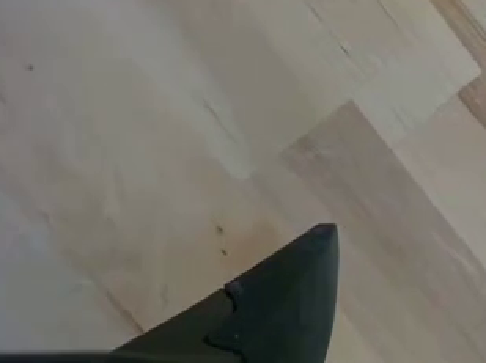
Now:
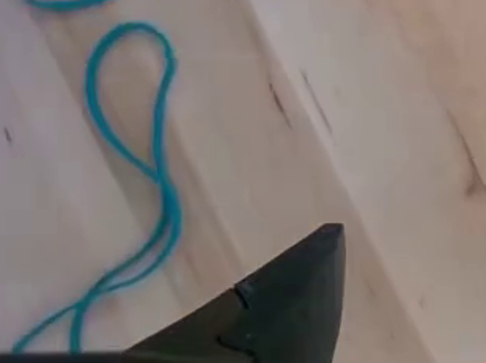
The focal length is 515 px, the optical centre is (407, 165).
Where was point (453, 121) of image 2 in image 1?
[118, 303]
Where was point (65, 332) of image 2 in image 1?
out of view
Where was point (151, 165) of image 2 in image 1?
out of view
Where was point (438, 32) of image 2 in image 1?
[72, 187]
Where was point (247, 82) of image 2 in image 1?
out of view
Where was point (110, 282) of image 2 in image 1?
out of view
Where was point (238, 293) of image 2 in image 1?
on the gripper
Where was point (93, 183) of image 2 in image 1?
out of view
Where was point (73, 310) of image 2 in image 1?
out of view
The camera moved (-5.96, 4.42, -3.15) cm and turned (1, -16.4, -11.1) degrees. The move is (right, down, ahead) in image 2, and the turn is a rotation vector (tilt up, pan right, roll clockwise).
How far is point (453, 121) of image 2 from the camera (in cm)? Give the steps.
In image 1: (118, 303)
Lens distortion: small
With the camera's turn undone = (118, 303) rotated by (-1, 16.4, 11.1) degrees = (269, 258)
Shift in x = 269 - 453 = -184 px
Pixels from centre = 269 - 407 = -138 px
Depth = (focal length × move right - pixels from centre × move ahead) / shift = (515 × (-5.96) - (-138) × (-3.15)) / (-184) = (-3069.4 - 434.7) / (-184) = -3504.1 / (-184) = 19.0 cm
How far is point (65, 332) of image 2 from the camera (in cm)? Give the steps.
In image 1: out of view, so can't triangulate
Depth ≈ 17.6 cm
